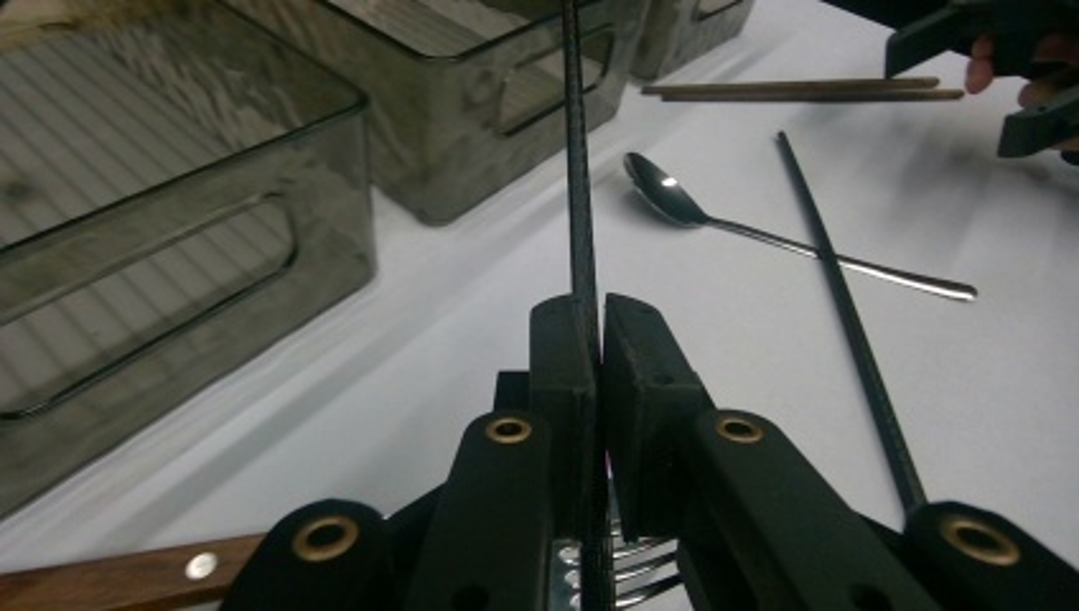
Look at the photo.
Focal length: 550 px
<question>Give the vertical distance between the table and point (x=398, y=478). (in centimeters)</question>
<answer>It's 0.0 cm up.</answer>
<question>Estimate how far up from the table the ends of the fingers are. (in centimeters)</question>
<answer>The drop is 8.1 cm.</answer>
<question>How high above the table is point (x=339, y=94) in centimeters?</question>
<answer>It's 7.2 cm up.</answer>
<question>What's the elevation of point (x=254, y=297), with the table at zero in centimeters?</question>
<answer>Its height is 2.8 cm.</answer>
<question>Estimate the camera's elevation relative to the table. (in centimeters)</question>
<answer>It's 17.2 cm up.</answer>
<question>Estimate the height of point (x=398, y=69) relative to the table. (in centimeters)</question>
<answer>Its height is 6.9 cm.</answer>
